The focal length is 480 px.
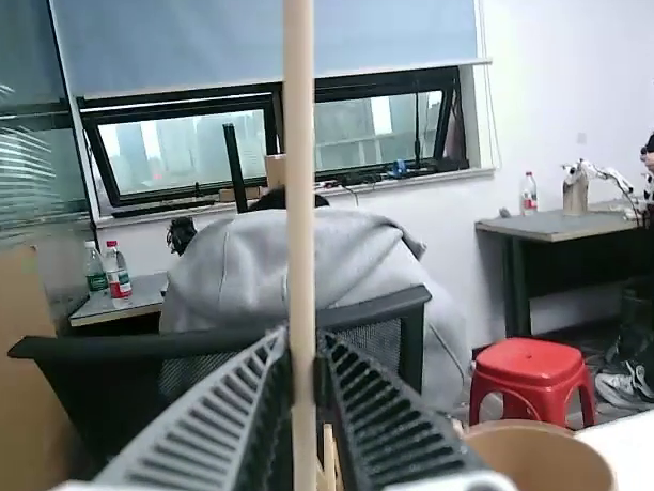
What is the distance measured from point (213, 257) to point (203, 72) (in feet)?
3.34

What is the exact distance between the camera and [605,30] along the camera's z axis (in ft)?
5.50

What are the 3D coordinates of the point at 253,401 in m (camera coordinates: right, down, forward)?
(-0.015, 0.031, 0.097)

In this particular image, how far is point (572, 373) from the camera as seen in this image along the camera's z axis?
1.06m

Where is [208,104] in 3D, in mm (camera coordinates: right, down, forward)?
(-381, -455, 1560)

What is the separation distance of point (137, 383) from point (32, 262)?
641mm

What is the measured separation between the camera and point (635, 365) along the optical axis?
1439mm

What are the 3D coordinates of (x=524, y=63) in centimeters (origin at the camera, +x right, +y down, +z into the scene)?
(65.5, -60.4, 163.9)

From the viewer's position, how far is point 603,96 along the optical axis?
1708 millimetres

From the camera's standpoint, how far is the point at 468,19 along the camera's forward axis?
159.0 cm

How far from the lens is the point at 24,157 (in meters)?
1.09

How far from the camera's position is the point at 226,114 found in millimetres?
1584

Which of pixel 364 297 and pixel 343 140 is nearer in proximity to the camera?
pixel 364 297

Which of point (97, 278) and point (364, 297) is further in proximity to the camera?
point (97, 278)

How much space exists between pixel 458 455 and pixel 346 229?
57.4 centimetres

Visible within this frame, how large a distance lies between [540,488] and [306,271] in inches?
7.76

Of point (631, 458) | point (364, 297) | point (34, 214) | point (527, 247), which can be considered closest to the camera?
point (631, 458)

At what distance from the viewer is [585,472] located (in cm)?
22.1

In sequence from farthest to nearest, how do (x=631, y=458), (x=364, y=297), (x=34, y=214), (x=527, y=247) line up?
(x=527, y=247), (x=34, y=214), (x=364, y=297), (x=631, y=458)

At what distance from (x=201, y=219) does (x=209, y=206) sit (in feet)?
0.17

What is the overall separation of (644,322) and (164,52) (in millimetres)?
1618

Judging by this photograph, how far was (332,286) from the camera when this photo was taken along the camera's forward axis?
2.034 ft

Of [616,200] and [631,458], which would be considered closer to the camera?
[631,458]
